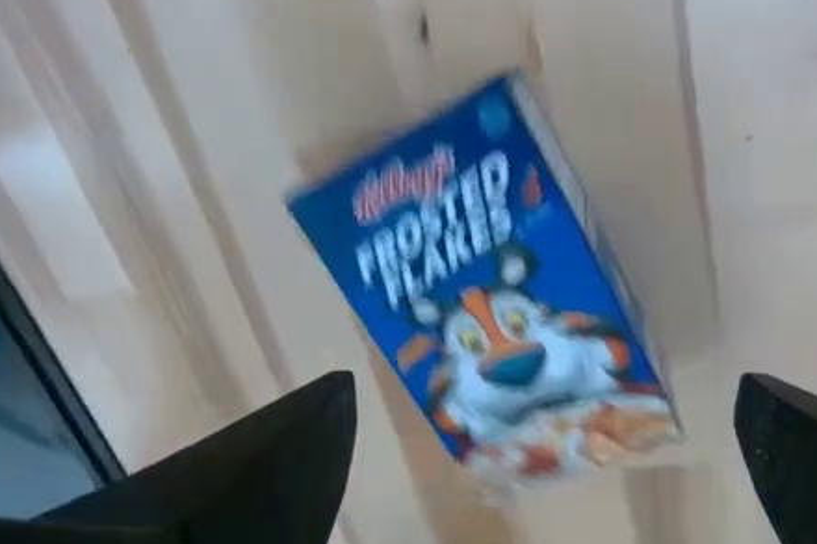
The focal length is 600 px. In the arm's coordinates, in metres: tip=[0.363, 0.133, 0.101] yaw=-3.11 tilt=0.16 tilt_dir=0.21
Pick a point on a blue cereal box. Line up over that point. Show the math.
Blue cereal box: at (491, 277)
Spot straight below the gripper: (563, 289)
Error right in the image: about -0.019 m
Error up in the image: about 0.004 m
Image right, in the arm's axes = (cos(yaw), sin(yaw)) = (cos(-3.11), sin(-3.11)) = (-1.000, -0.032)
Image up, in the arm's axes = (-sin(yaw), cos(yaw)) = (0.032, -1.000)
Move = error right * image right + error up * image up = -0.019 * (-1.000, -0.032) + 0.004 * (0.032, -1.000) = (0.019, -0.003) m
Goal = tip + move = (0.363, 0.133) + (0.019, -0.003) = (0.382, 0.130) m
Distance to move = sqrt(0.019^2 + (-0.003)^2) = 0.019 m
Lined up to begin with (within 0.02 m)? 0.019 < 0.02, so yes
